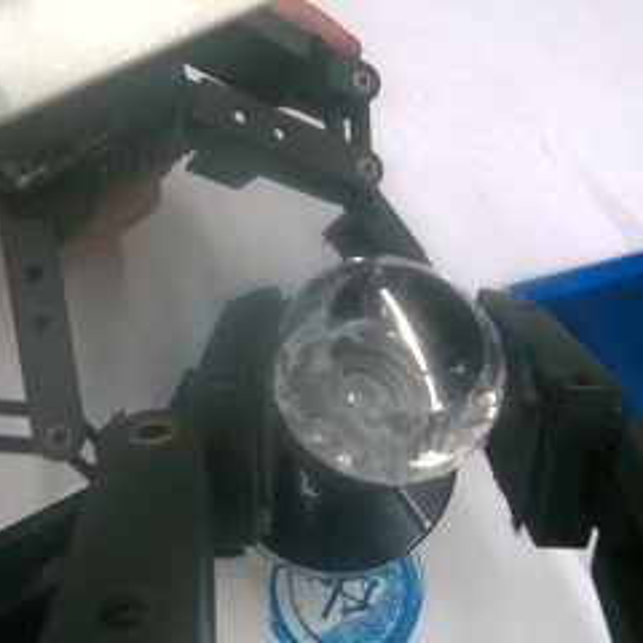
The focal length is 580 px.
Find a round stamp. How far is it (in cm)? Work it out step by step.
Location: (363, 606)
Endpoints: (271, 598), (421, 598)
Apparent size = 421 − 271 = 150 px
Real size ≈ 4.3 cm
Distance = focal length × real size ÷ apparent size = 580 × 4.3 ÷ 150 = 16.6 cm
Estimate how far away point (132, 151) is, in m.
0.133
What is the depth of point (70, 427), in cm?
11.8
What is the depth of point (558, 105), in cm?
30.4
